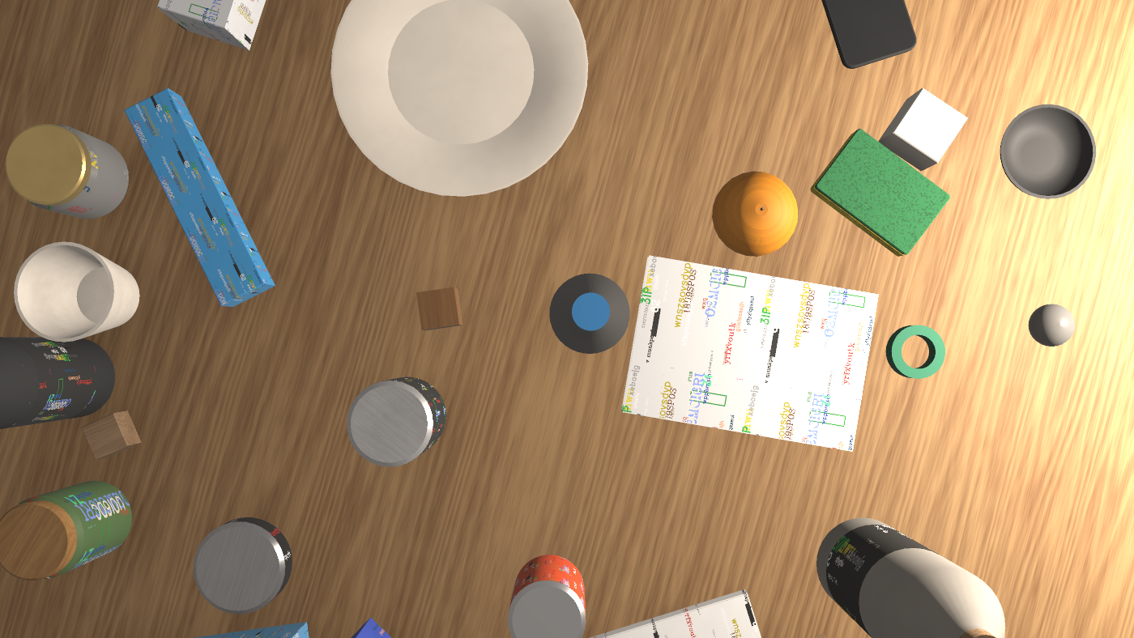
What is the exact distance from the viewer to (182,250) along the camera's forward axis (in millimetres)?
1057

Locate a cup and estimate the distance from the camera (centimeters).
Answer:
[73, 292], 104.7 centimeters

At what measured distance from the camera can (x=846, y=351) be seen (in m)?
1.03

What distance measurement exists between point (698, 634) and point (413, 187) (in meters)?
0.50

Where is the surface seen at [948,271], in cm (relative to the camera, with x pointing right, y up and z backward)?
(36.4, 4.5, -105.4)

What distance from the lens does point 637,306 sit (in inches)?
41.52

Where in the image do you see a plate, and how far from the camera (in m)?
(459, 88), 1.056 m

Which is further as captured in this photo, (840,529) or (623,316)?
(840,529)

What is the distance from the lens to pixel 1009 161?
105.0 cm

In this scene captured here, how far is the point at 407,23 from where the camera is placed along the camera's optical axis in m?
1.06

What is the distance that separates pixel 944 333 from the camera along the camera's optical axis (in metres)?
1.05

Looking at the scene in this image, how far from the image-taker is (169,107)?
3.355ft

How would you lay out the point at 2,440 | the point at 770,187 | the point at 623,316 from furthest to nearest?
1. the point at 2,440
2. the point at 770,187
3. the point at 623,316

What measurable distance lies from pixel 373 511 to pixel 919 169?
0.61 meters

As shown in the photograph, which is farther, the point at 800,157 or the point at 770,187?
the point at 800,157

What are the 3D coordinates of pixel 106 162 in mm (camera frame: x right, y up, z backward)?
(-419, 143, -1004)

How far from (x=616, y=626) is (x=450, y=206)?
43.1 centimetres

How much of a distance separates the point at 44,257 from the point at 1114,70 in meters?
1.01

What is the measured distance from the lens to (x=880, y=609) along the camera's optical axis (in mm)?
836
